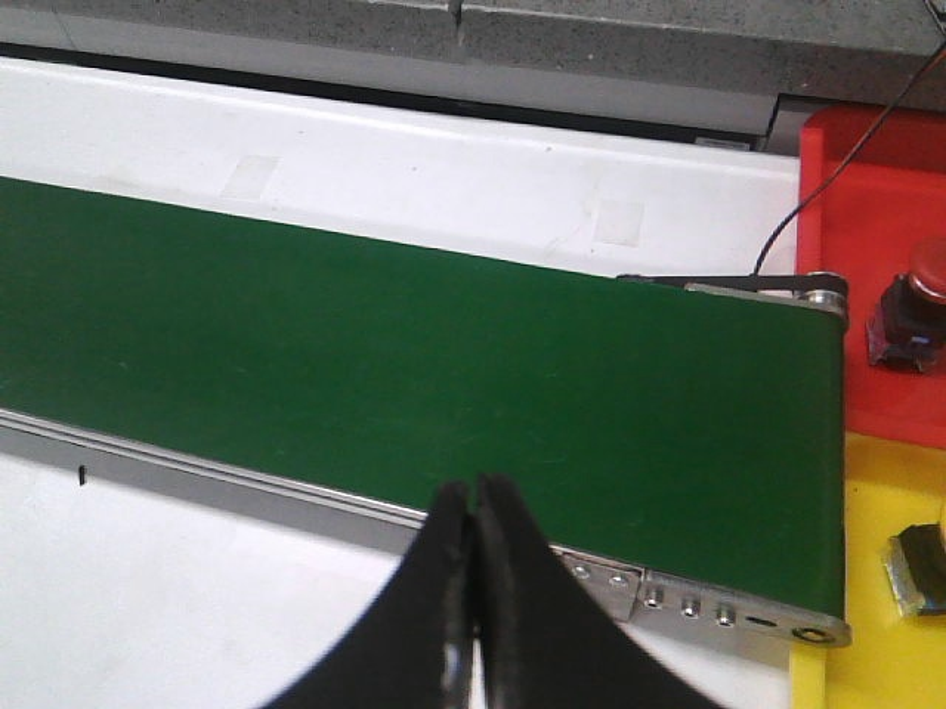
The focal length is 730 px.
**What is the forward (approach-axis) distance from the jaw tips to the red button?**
About 25.6 centimeters.

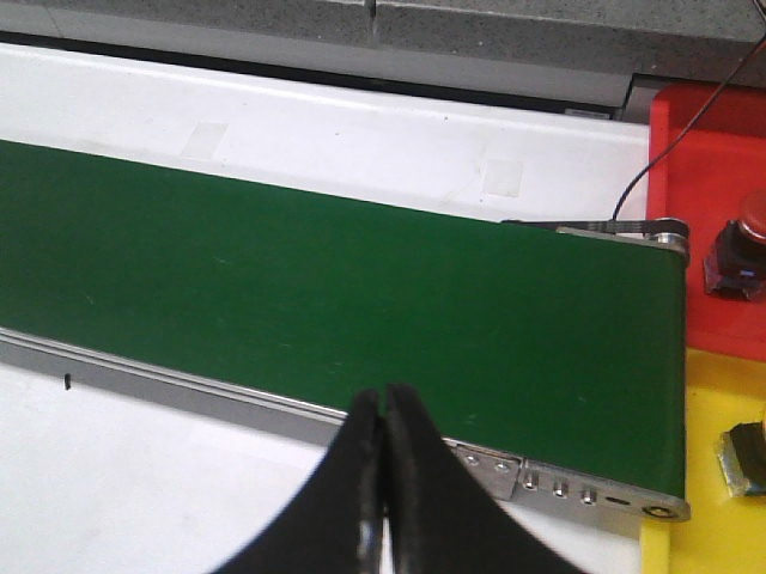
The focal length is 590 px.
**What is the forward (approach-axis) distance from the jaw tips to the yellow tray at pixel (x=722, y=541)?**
About 15.8 centimeters.

